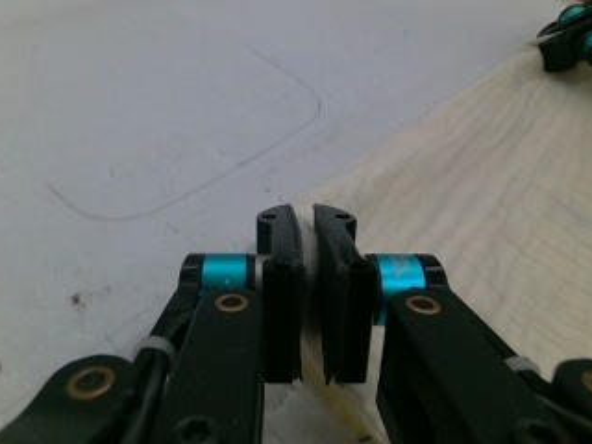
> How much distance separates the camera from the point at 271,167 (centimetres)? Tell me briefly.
Estimated at 18.4 centimeters.
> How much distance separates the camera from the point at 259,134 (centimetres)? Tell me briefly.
Estimated at 19.8 centimeters.
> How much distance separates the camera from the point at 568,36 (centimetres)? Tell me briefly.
Estimated at 29.1 centimeters.
